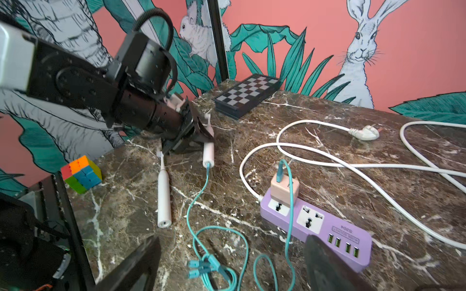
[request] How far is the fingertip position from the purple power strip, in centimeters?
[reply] The purple power strip is 23 cm away.
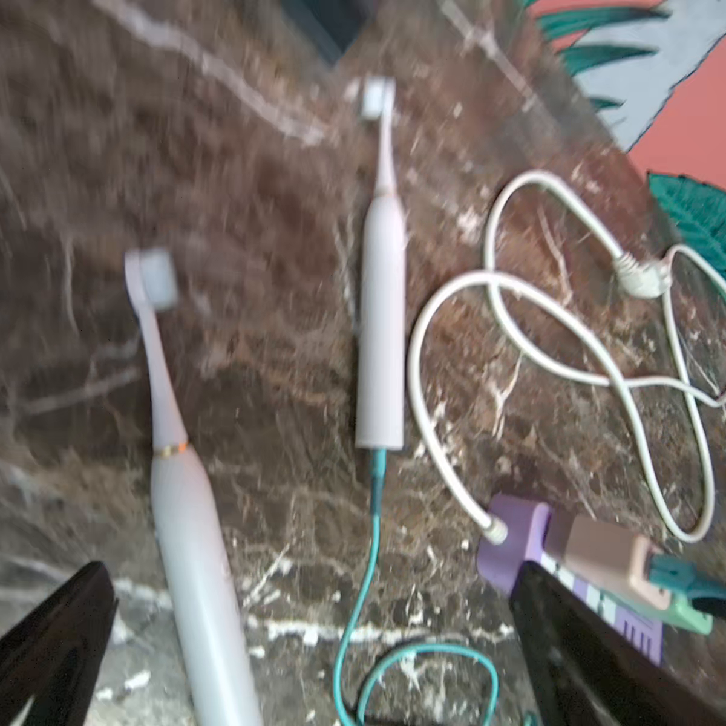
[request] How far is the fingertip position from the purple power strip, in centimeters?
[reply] The purple power strip is 20 cm away.
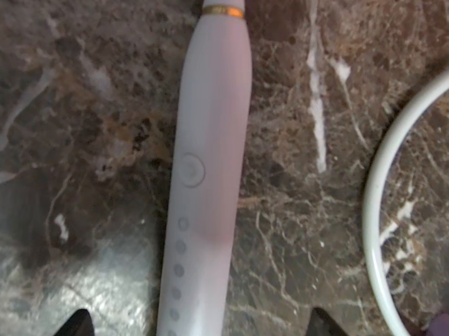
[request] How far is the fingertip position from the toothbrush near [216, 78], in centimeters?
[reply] The toothbrush near [216, 78] is 7 cm away.
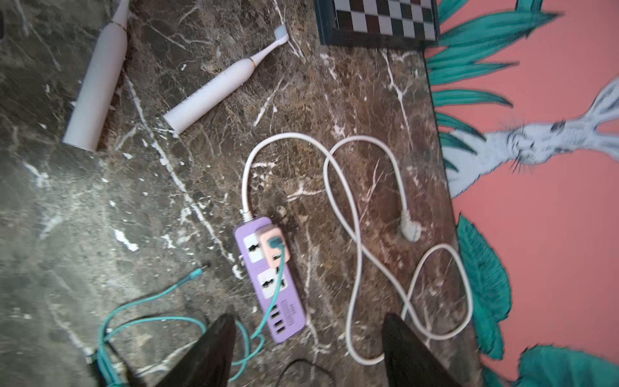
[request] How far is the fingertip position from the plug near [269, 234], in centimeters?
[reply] The plug near [269, 234] is 19 cm away.
